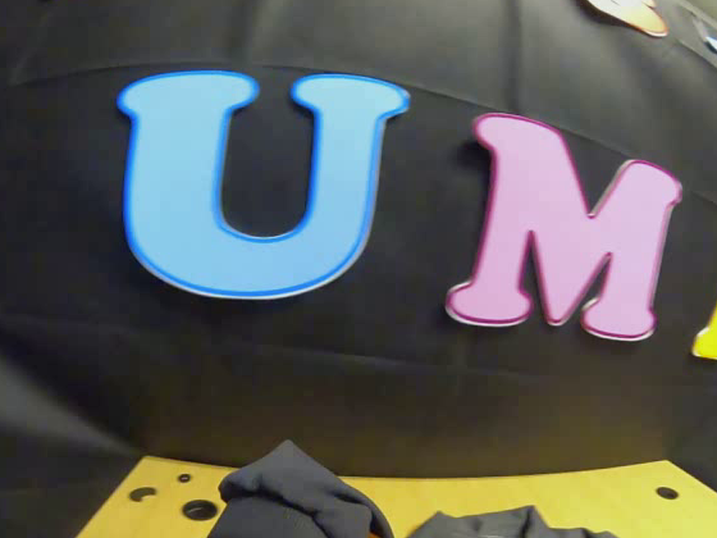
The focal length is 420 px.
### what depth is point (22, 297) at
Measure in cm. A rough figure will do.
42

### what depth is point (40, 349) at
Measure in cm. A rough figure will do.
44

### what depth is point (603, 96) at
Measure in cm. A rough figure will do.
48

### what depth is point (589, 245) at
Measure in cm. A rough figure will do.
49

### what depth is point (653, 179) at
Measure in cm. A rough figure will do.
49

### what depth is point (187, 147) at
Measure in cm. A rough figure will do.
43

